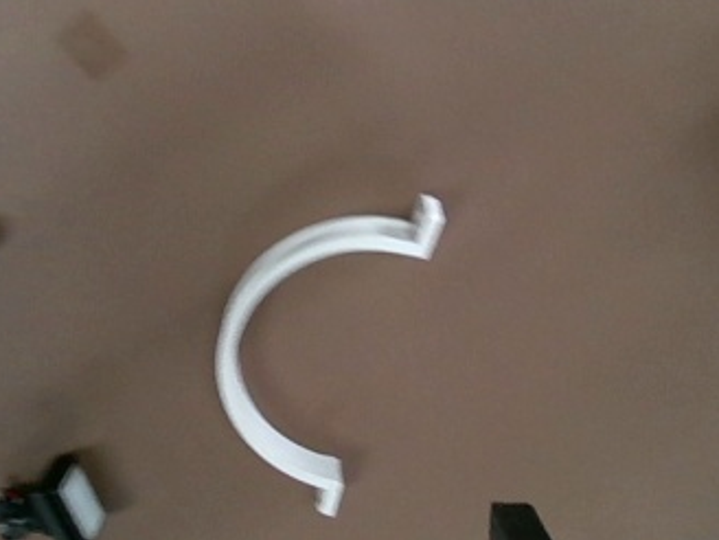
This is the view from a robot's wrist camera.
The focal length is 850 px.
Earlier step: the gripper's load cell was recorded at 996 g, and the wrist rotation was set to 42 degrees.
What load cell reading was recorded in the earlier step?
996 g
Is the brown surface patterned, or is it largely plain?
The brown surface is largely plain, with a small, slightly lighter diamond-shaped patch near the upper left.
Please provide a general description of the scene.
A white, C-shaped piece with a short tab at each end lies on a plain brown surface. Dark parts, probably belonging to the gripper, intrude at the lower left and along the bottom edge. The image is somewhat blurred.
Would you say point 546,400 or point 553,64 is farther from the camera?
point 546,400
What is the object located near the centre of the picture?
It is a curved white piece resembling a half-ring bracket or clip, with a short tab at each end.
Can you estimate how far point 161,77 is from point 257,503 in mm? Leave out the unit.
267
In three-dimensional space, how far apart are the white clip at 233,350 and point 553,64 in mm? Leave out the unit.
229
